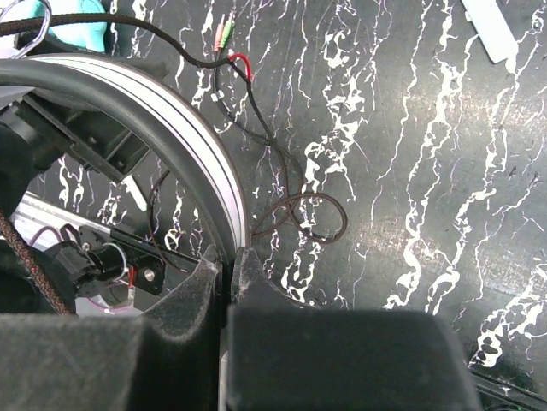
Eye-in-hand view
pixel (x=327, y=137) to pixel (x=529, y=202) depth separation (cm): 7.0
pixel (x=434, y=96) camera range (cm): 42.2
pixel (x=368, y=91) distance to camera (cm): 44.6
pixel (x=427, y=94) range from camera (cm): 42.4
